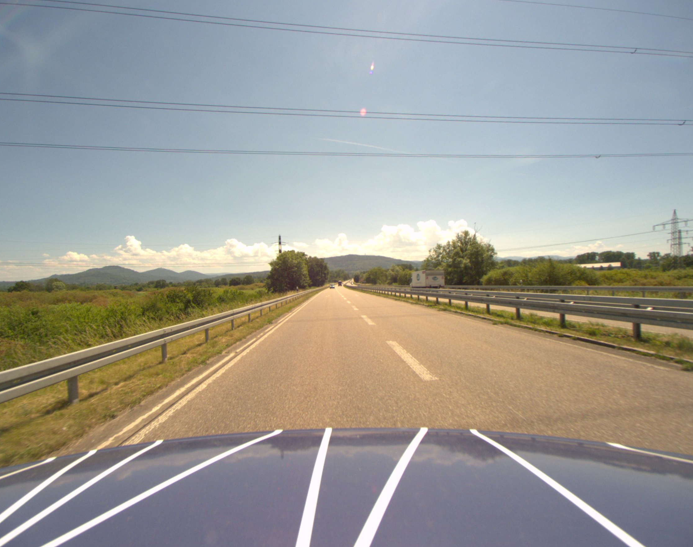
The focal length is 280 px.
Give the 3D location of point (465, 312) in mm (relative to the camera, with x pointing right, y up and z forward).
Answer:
(5615, -1898, 13806)

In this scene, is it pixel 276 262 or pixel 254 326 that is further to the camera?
pixel 276 262

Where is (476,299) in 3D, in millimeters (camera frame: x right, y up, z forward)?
(5782, -1205, 13072)

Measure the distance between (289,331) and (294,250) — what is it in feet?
174

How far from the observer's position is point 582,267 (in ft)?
143

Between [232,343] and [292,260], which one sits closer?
[232,343]

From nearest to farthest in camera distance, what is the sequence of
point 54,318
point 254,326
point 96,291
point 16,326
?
point 254,326 < point 16,326 < point 54,318 < point 96,291

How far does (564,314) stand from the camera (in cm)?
829

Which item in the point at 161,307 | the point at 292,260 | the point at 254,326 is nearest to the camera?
the point at 254,326

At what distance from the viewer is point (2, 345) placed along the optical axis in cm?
1063

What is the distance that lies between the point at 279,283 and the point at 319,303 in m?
35.5

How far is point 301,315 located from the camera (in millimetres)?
14681

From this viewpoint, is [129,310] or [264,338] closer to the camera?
[264,338]

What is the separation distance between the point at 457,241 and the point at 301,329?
62793mm

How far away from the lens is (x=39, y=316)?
1380 centimetres

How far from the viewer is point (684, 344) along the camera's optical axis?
644cm

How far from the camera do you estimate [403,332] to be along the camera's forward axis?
9178mm

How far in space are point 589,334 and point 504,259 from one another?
59.4 meters

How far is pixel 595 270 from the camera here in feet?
143

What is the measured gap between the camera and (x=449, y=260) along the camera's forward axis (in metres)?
70.2

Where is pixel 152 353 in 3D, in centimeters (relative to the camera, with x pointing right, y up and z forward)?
(-356, -147, 485)

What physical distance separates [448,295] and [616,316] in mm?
9299

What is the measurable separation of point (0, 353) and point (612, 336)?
20.2m
